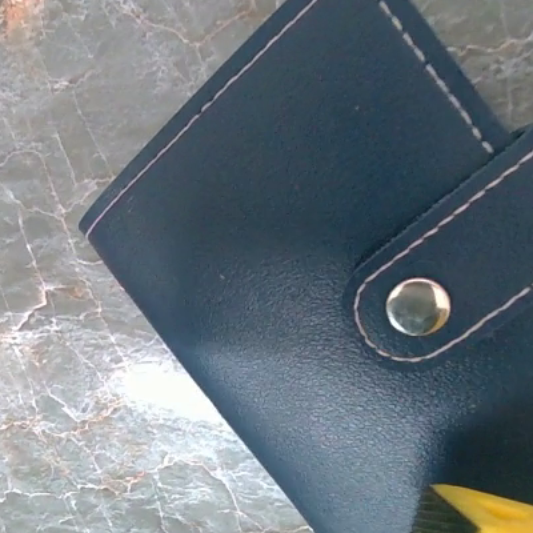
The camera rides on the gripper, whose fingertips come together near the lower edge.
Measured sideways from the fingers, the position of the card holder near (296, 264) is 18 millimeters to the right.
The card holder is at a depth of 95 millimeters.
